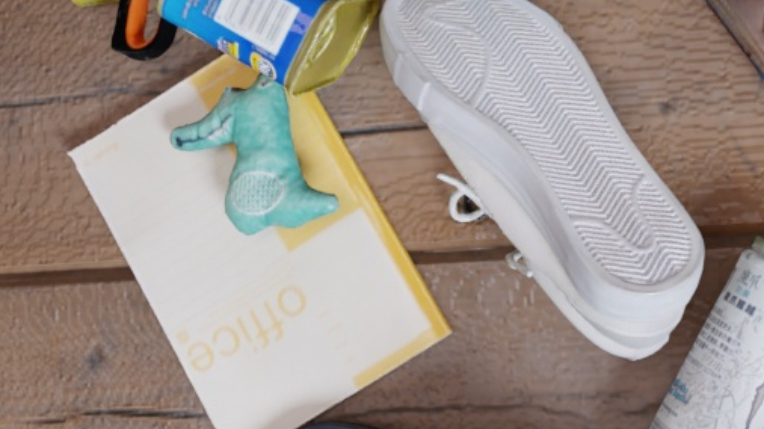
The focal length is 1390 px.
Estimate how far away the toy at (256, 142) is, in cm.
76.3
